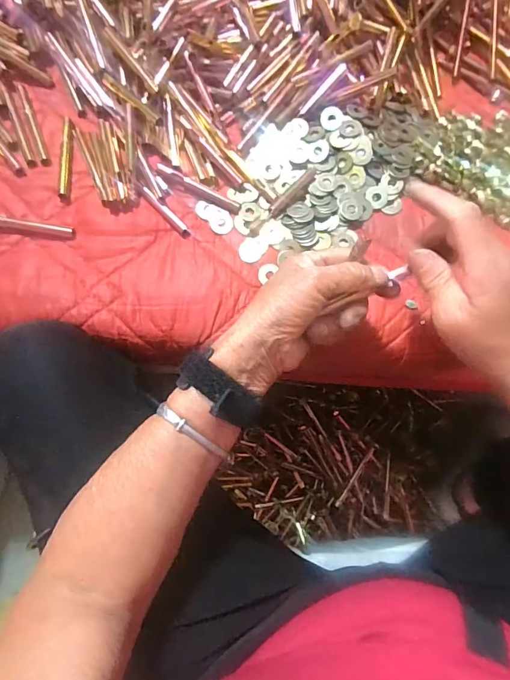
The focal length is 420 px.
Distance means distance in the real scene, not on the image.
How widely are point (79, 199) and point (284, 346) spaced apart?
0.259 m

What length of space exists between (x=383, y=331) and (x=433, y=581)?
0.216 meters

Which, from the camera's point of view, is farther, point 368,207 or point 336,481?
point 336,481

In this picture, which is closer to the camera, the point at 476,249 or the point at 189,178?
the point at 476,249

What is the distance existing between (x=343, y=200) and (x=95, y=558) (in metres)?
0.359

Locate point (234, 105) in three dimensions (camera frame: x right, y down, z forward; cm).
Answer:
(-2.1, -23.9, 42.9)

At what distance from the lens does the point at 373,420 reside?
2.140 feet

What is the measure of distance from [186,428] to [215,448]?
28 millimetres

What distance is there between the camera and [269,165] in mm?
416

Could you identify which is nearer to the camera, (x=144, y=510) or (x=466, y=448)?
(x=144, y=510)

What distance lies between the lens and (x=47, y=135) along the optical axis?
1.372ft

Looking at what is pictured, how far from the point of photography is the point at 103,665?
0.227m

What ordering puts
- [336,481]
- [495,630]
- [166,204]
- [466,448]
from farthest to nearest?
[466,448] → [336,481] → [166,204] → [495,630]

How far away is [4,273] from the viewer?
377 millimetres

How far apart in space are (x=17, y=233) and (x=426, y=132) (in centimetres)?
41.7

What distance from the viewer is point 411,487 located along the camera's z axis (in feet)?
2.408

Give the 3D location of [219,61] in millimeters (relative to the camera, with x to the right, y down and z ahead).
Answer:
(-36, -289, 434)

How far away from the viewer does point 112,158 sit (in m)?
0.403

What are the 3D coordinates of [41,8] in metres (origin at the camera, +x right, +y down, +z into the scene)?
(-0.216, -0.335, 0.425)

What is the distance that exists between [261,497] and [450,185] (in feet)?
1.633

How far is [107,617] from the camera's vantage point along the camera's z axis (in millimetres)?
240

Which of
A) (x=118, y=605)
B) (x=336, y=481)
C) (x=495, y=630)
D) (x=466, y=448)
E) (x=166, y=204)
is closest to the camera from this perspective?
(x=118, y=605)

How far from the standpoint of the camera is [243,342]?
288mm
